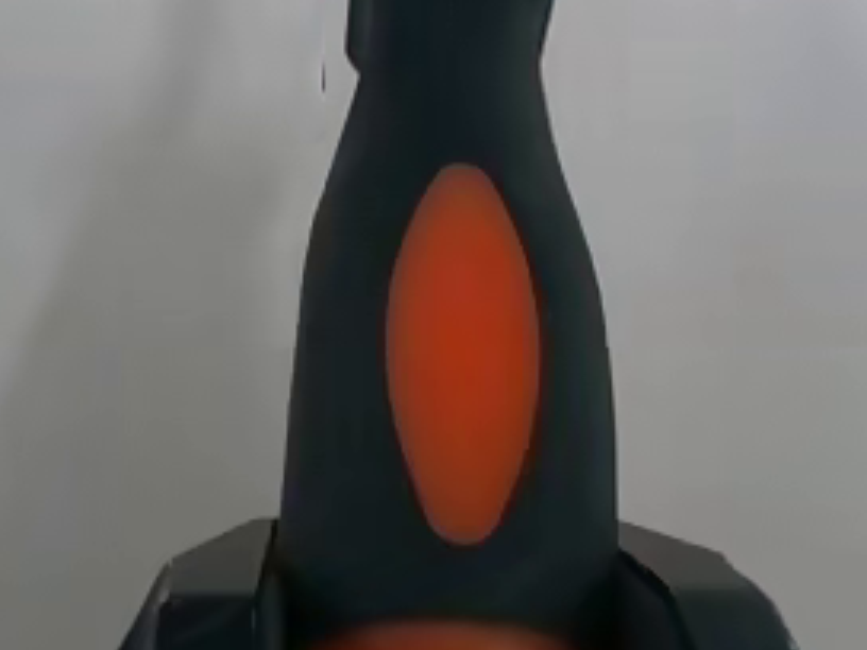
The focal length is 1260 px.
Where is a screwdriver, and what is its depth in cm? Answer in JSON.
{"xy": [460, 345], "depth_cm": 8.8}
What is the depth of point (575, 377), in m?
0.09
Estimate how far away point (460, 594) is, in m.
0.08
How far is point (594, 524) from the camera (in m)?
0.09
